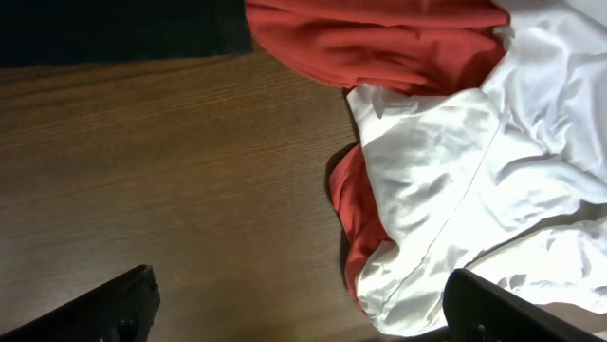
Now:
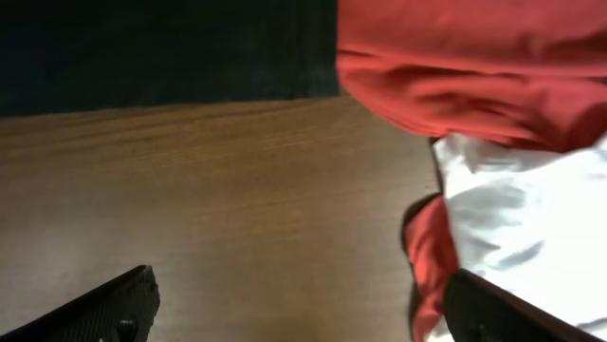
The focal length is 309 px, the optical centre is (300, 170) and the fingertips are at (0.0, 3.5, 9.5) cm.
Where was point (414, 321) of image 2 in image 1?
[346, 268]
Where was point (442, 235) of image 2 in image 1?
[361, 181]
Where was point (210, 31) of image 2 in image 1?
out of view
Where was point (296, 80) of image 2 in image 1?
[209, 36]
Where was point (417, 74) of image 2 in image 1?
[324, 27]
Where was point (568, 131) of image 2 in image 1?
[458, 79]
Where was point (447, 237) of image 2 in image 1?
[366, 184]
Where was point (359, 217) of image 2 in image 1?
[286, 171]
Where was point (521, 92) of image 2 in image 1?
[416, 44]
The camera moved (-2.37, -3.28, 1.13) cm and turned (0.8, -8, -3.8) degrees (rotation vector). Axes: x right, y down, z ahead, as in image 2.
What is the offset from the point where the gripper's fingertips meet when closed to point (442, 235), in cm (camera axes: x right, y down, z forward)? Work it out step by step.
Same point in image 1: (361, 181)
Lens distortion: small
Corrected for the turn = (361, 181) rotated by (-0.8, 8, 3.8) degrees = (406, 191)
Shift in y = 191 - 235 = -44 px
Pixels from centre = 191 - 170 = 21 px
Depth = (focal length * move down - pixels from centre * move ahead) / shift = (309 * (-3.28) - 21 * 1.13) / (-44) = (-1013.52 - 23.73) / (-44) = -1037.25 / (-44) = 23.6 cm
Right of the camera = (x - centre x) * depth / focal length = (442 - 300) * 23.6 / 309 = 10.8 cm
Down from the camera = (y - centre y) * depth / focal length = (235 - 170) * 23.6 / 309 = 5.0 cm
Offset = (right, down, depth) - fingertips = (10.8, 5.0, 23.6) - (0.0, 3.5, 9.5) = (10.8, 1.5, 14.1) cm
Between the fingers? no
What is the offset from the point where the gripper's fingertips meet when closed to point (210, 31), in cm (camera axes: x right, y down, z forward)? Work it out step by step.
Same point in image 1: out of view, so can't triangulate
Depth ~ 21.1 cm
Right of the camera ~ -6.3 cm
Down from the camera ~ -9.5 cm
Offset = (right, down, depth) - fingertips = (-6.3, -9.5, 21.1) - (0.0, 3.5, 9.5) = (-6.3, -13.0, 11.6) cm
Between the fingers? no
